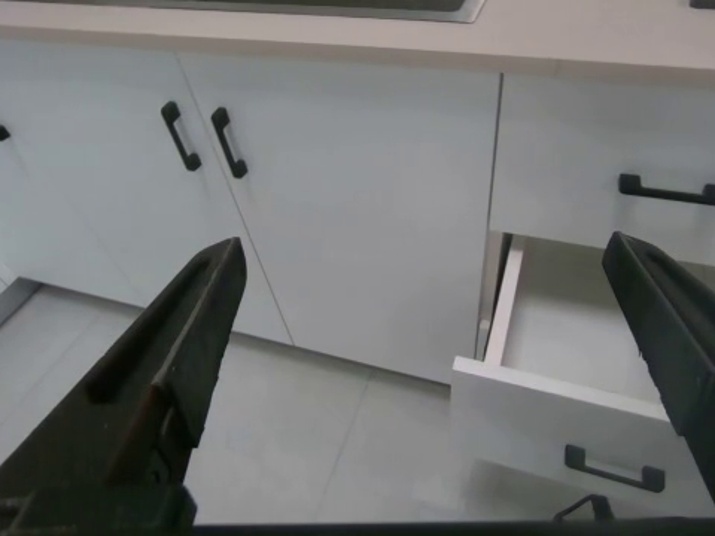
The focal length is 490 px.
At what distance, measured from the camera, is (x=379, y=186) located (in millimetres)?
634

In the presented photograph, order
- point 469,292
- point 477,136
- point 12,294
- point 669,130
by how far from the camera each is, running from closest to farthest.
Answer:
point 669,130
point 477,136
point 469,292
point 12,294

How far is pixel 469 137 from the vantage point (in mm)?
535

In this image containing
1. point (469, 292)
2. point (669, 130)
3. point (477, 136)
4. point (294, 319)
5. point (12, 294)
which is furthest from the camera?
point (12, 294)

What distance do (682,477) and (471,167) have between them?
0.410 m

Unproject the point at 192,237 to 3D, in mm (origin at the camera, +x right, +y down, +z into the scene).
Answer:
(-284, -53, 864)

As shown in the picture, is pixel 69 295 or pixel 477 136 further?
pixel 69 295

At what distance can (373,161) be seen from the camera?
607mm

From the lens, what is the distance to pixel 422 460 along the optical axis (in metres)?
0.949

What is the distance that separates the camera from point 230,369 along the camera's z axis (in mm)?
1142

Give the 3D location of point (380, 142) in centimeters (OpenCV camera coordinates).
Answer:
(2.7, -15.0, 58.2)

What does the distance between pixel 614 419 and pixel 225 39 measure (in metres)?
0.565

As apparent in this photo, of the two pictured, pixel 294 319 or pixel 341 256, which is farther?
pixel 294 319

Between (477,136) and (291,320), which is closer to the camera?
(477,136)

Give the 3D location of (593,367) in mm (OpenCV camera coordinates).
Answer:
(329, 138, 662)

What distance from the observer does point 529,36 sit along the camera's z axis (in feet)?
1.552

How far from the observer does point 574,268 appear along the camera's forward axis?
0.775 metres

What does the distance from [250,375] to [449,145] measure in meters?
0.765

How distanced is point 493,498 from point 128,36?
0.917 m

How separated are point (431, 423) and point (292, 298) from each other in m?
0.387

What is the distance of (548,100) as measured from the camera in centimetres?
47.2

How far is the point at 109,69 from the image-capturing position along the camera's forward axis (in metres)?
0.648

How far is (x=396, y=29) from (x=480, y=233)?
265mm
